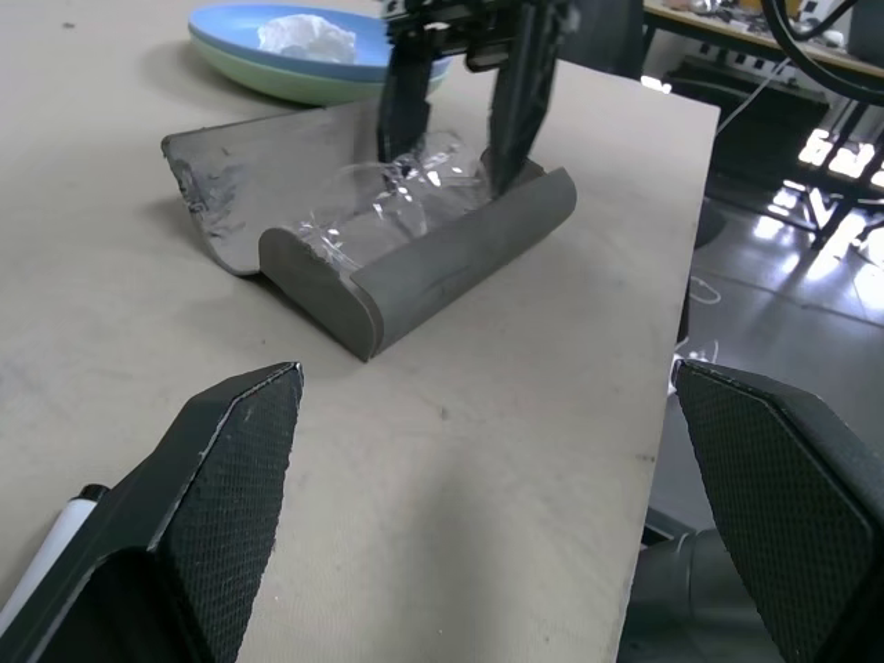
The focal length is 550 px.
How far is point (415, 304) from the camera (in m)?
0.189
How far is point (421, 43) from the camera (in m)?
0.246
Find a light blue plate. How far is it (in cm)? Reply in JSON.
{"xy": [235, 21], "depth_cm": 38.8}
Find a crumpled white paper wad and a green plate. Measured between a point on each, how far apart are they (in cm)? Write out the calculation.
Crumpled white paper wad: pixel (310, 36), depth ≈ 33.9 cm
Green plate: pixel (275, 86), depth ≈ 33.3 cm
Difference across the image ≈ 3.9 cm
Depth difference = 33.9 − 33.3 = 0.6 cm
Total distance = √(difference across the image² + depth difference²) = √(3.9² + 0.6²) = 3.9 cm
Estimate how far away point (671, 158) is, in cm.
42.2
